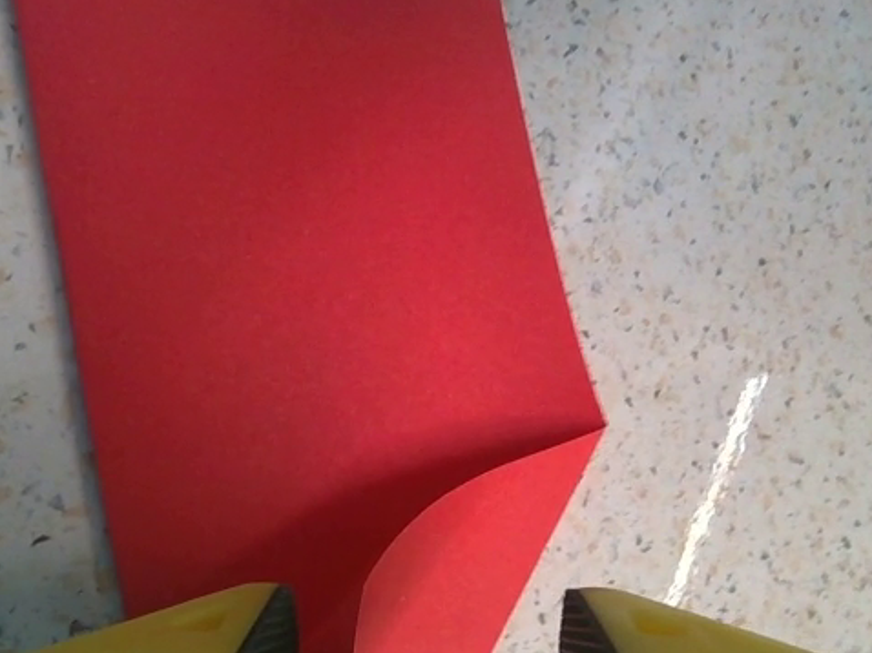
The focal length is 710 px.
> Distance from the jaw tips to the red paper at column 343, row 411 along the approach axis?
About 1.6 inches.
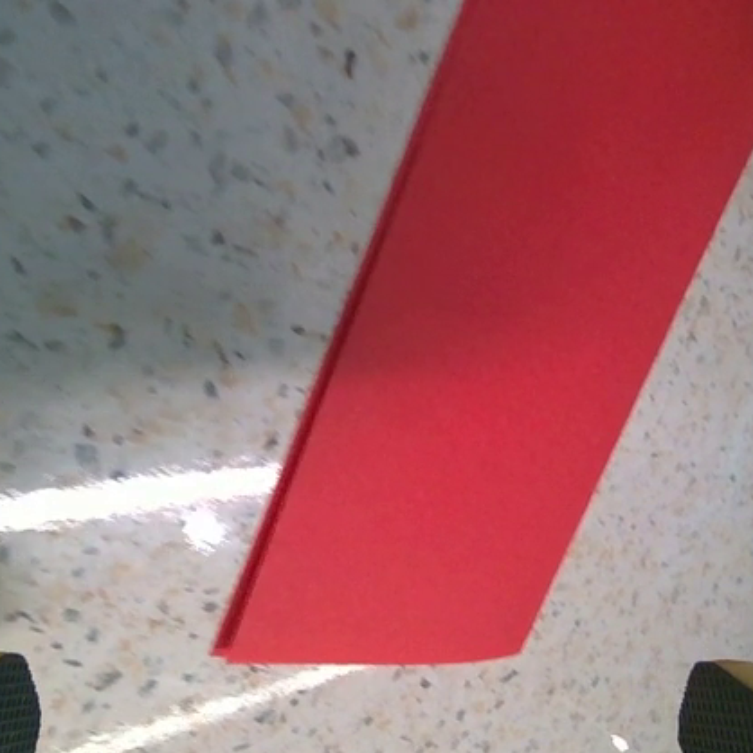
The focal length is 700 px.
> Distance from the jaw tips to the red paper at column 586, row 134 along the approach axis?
About 3.2 inches.
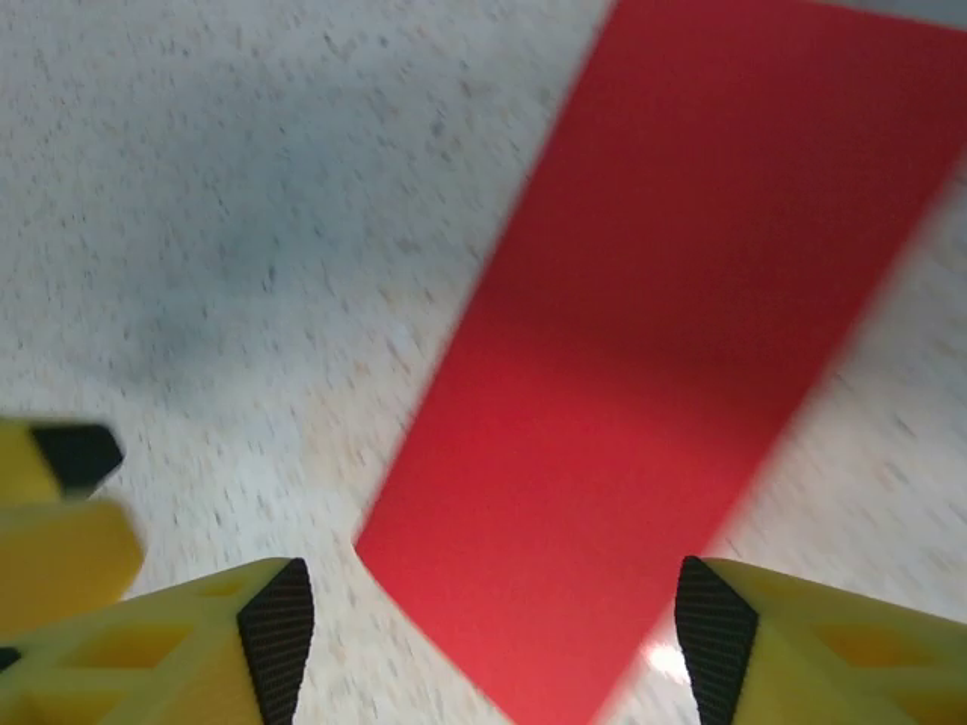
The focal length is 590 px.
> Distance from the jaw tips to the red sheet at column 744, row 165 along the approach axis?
About 3.4 inches.
